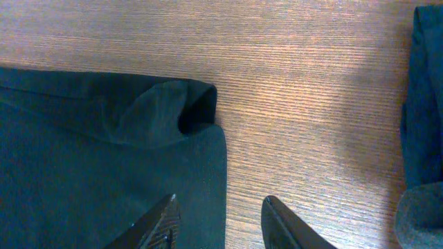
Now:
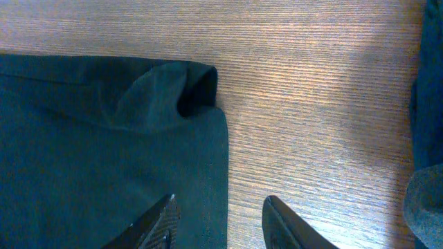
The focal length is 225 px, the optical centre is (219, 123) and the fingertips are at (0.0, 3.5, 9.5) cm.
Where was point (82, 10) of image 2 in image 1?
[87, 28]
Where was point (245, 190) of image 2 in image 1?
[243, 205]
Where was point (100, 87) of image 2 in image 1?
[102, 102]
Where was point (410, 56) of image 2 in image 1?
[400, 79]
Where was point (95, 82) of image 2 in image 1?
[98, 98]
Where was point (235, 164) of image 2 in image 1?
[233, 179]
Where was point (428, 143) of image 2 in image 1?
[417, 163]
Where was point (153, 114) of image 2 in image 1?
[154, 130]
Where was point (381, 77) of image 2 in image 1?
[373, 98]
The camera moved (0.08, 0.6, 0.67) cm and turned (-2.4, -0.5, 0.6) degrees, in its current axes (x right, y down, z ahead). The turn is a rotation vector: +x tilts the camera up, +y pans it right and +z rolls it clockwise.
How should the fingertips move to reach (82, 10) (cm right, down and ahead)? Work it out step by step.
Same point in image 1: (87, 28)
Lens distortion: small
Without the rotation = (87, 28) rotated by (2.4, 0.5, -0.6) degrees = (86, 19)
Disparity in y = 19 - 10 = 9 px, too small to triangulate
Estimated depth ~ 23.4 cm
Right of the camera ~ -14.5 cm
Down from the camera ~ -11.9 cm
Offset = (right, down, depth) - fingertips = (-14.5, -11.9, 23.4) - (0.0, 3.5, 9.5) = (-14.5, -15.4, 13.9) cm
Between the fingers? no
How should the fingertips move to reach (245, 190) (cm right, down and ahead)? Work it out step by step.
Same point in image 1: (243, 205)
Lens distortion: small
Without the rotation = (243, 205) rotated by (2.4, 0.5, -0.6) degrees = (245, 194)
Disparity in y = 194 - 190 = 4 px, too small to triangulate
Estimated depth ~ 18.5 cm
Right of the camera = (x - centre x) * depth / focal length = (245 - 219) * 18.5 / 225 = 2.1 cm
Down from the camera = (y - centre y) * depth / focal length = (190 - 123) * 18.5 / 225 = 5.5 cm
Offset = (right, down, depth) - fingertips = (2.1, 5.5, 18.5) - (0.0, 3.5, 9.5) = (2.1, 2.0, 9.0) cm
Between the fingers? no
